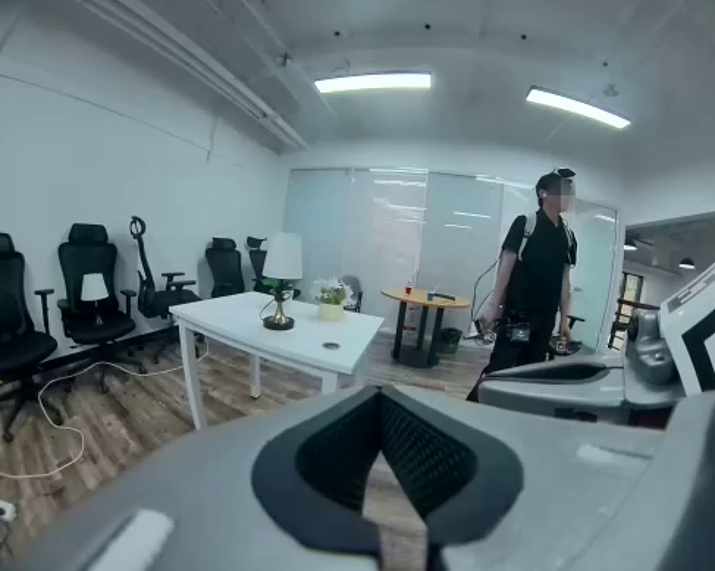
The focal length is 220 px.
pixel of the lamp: (284, 279)
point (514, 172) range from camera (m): 2.34
